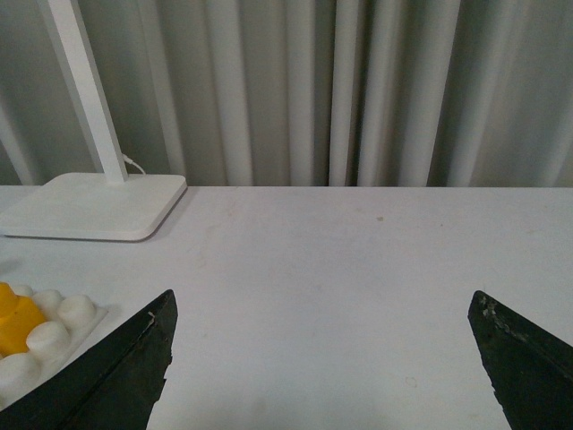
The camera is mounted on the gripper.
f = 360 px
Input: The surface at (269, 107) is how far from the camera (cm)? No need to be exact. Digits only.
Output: 55
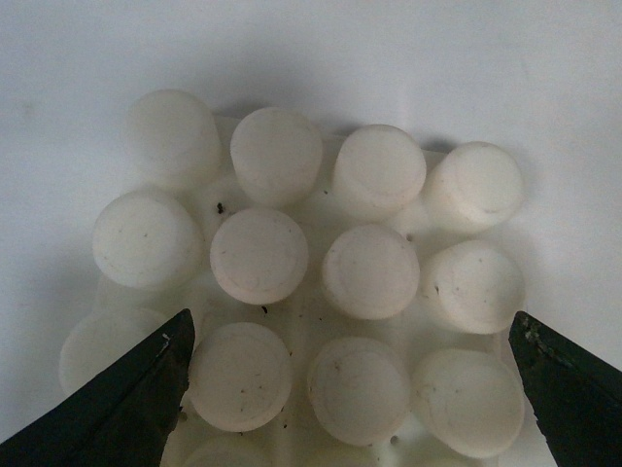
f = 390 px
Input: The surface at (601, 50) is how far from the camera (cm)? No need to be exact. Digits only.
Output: 16
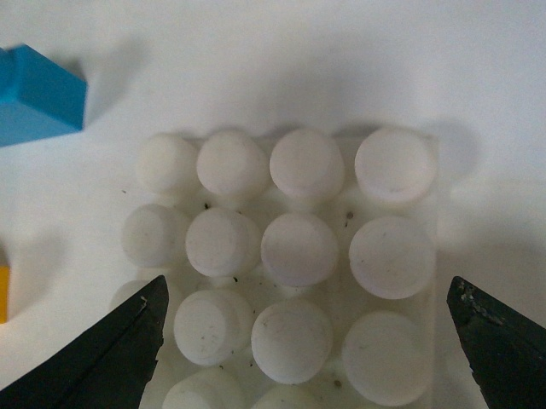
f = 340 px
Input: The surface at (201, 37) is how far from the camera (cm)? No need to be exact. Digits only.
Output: 19
